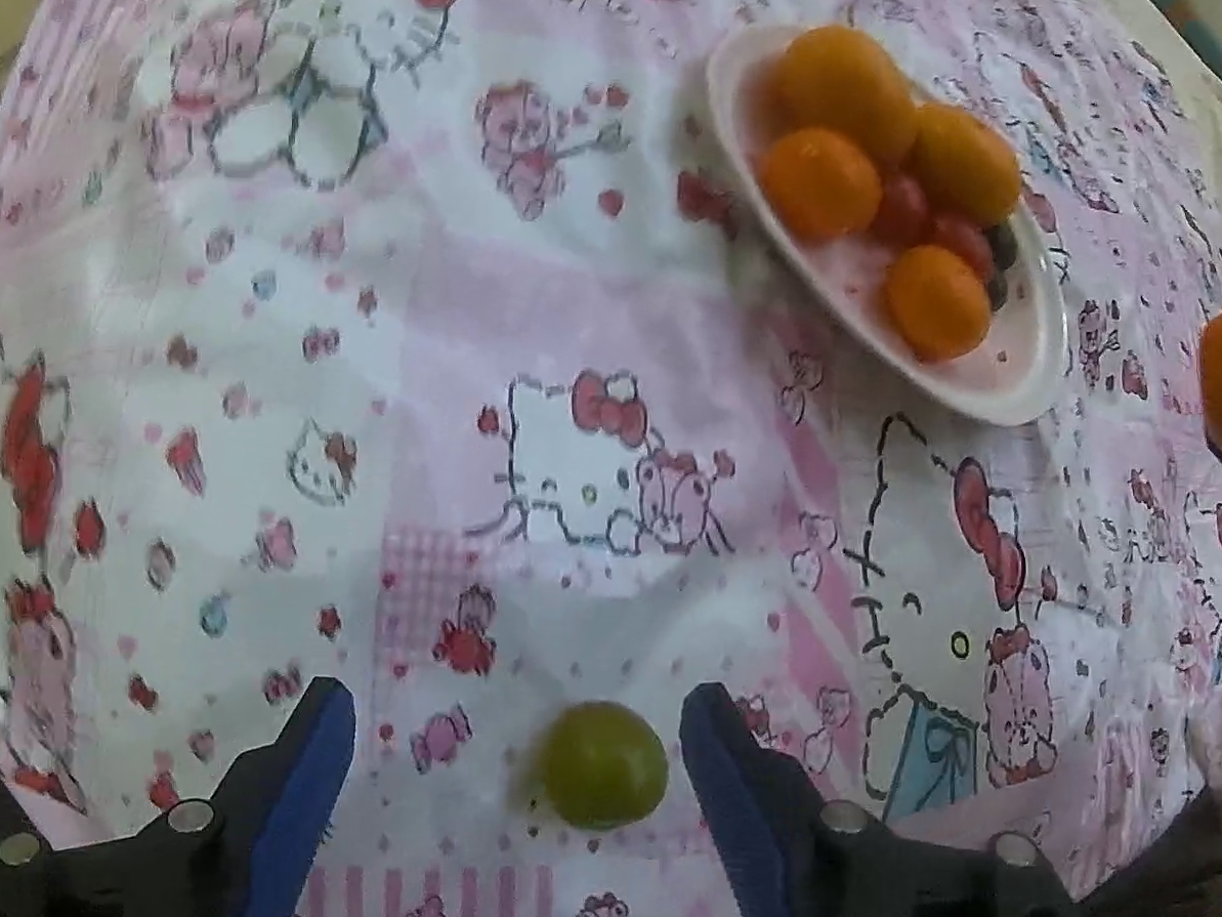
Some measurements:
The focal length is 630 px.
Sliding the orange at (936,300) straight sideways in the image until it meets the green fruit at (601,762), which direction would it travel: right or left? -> Left
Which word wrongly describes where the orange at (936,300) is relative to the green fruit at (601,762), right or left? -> Left
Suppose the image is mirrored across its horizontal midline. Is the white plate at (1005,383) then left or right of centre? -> Right
